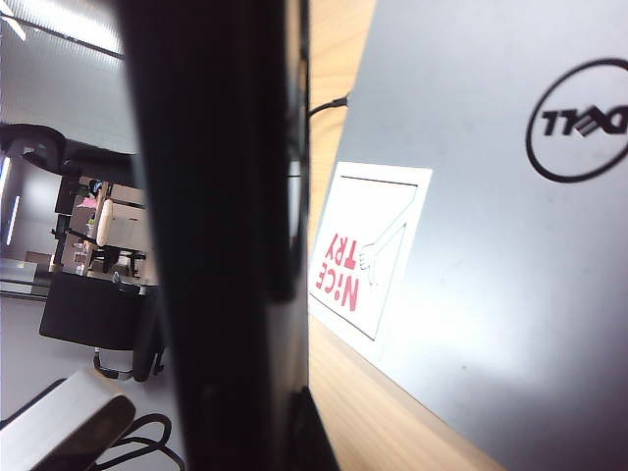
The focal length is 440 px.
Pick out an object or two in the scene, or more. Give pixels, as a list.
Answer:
- phone [216, 246]

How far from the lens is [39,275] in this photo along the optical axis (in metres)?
4.18

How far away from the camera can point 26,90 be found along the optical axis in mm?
3638

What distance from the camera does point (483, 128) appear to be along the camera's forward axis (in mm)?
178

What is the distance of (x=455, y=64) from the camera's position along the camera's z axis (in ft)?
0.66

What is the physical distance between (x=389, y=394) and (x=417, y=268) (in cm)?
7.4

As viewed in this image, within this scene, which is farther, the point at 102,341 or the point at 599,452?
the point at 102,341

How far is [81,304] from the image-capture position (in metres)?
2.46

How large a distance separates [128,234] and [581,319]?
435.7 centimetres

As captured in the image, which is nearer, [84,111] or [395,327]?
[395,327]

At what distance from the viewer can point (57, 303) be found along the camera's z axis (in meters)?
2.42

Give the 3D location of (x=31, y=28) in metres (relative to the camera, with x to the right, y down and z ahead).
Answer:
(-2.207, -1.575, 3.416)

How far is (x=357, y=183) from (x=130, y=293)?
257.9 centimetres

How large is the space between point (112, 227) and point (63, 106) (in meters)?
1.08

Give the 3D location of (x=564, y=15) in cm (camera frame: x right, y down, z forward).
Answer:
(8.5, -7.6, 15.5)

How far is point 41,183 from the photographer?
173.94 inches

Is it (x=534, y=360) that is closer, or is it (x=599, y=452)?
(x=599, y=452)

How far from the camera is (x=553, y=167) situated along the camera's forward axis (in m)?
0.15
